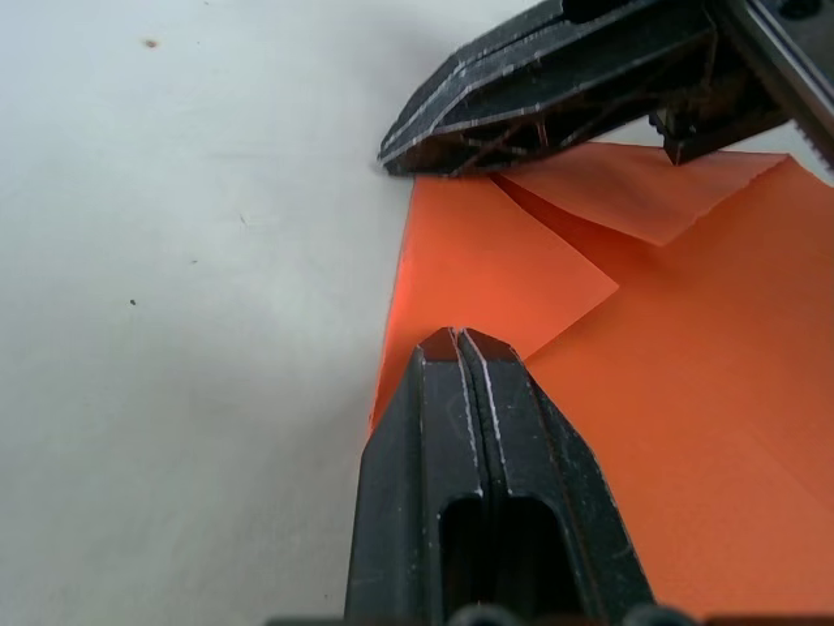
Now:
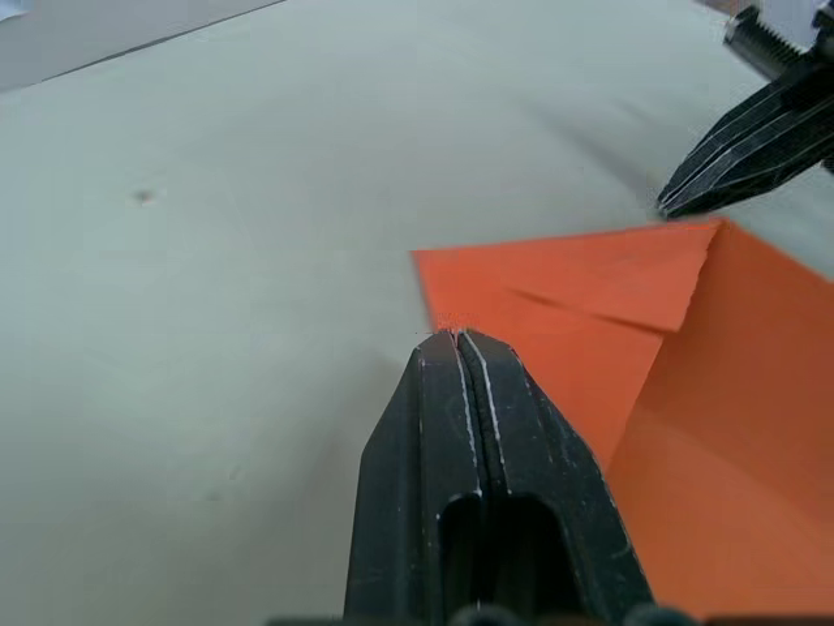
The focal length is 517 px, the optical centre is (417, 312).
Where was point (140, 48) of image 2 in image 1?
out of view
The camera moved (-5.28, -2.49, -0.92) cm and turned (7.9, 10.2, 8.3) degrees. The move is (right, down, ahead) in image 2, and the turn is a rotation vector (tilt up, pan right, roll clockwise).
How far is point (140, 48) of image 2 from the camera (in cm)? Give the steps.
Same point in image 1: out of view, so can't triangulate
Depth by eye ≈ 17.2 cm
